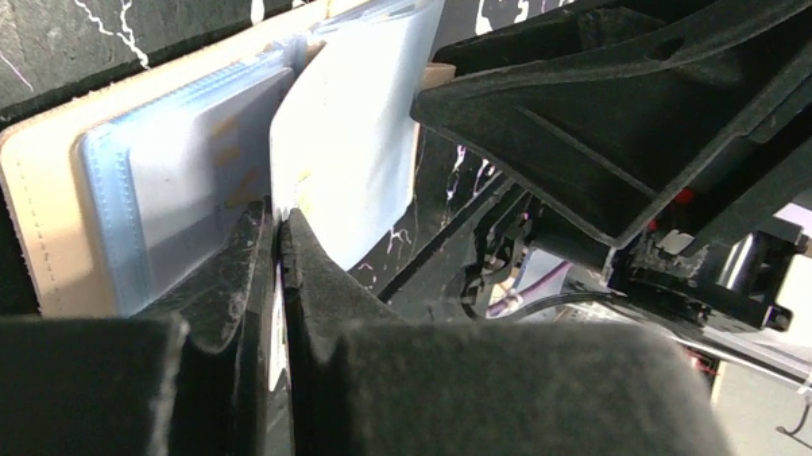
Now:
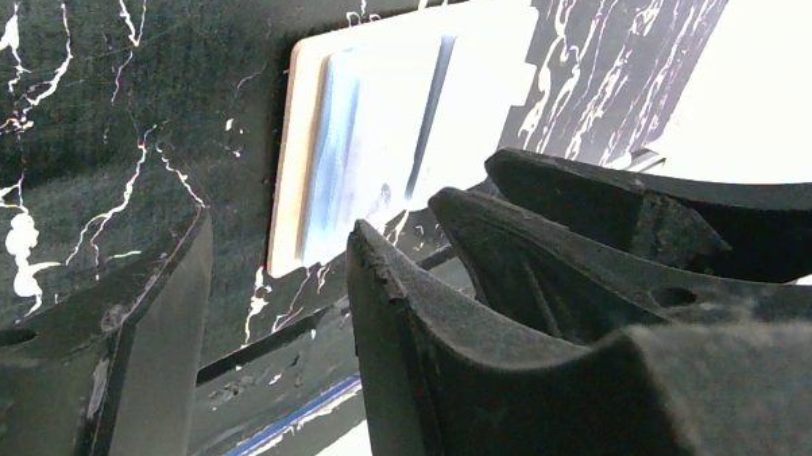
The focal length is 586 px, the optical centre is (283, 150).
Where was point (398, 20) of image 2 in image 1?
[222, 49]
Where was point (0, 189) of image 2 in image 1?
out of view
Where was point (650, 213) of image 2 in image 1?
moved
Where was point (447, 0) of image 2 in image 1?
out of view
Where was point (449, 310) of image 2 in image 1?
on the gripper
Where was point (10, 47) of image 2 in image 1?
out of view
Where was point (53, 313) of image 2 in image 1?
on the gripper
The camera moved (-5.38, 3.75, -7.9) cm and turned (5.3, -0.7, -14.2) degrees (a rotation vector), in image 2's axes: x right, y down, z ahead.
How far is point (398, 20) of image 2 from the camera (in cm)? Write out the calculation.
Same point in image 1: (222, 49)
Lens distortion: small
Corrected for the turn = (222, 49) rotated by (-5.3, 0.7, 14.2) degrees = (250, 93)
Shift in x = 250 - 398 = -148 px
Pixels from centre = 250 - 283 = -33 px
Depth = (focal length * move right - pixels from centre * move ahead) / shift = (586 * (-5.38) - (-33) * (-7.9)) / (-148) = (-3152.68 - 260.7) / (-148) = -3413.38 / (-148) = 23.1 cm
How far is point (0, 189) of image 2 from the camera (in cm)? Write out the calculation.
Same point in image 1: out of view, so can't triangulate
Estimated depth: about 14.8 cm
